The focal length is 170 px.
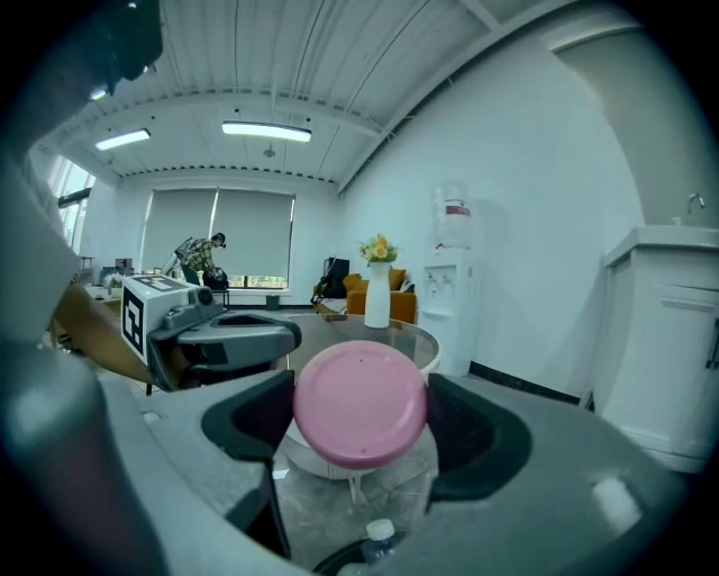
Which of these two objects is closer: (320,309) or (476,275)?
(476,275)

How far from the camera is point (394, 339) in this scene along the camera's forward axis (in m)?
0.508

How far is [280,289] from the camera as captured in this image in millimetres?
3553

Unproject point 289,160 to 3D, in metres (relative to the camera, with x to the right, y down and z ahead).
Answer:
(-1.424, -2.546, 2.770)

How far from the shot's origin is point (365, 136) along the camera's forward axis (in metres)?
2.220

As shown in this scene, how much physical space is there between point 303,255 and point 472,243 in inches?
132.08

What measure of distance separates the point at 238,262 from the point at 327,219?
2.206 meters

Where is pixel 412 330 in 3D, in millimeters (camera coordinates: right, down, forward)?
(191, 155, 596)

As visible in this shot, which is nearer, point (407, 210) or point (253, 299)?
point (407, 210)

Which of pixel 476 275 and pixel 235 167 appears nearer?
pixel 476 275

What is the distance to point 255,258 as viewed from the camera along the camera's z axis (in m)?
3.294

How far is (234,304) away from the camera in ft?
9.990

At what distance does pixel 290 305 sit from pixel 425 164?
3481 mm

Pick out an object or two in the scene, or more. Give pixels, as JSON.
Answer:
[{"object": "bottle cap", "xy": [381, 533]}, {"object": "pink trash", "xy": [360, 405]}]

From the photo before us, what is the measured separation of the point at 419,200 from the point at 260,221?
3.332m

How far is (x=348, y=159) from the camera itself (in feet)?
9.301

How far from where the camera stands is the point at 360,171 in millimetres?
2987

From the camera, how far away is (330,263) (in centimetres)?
323.9
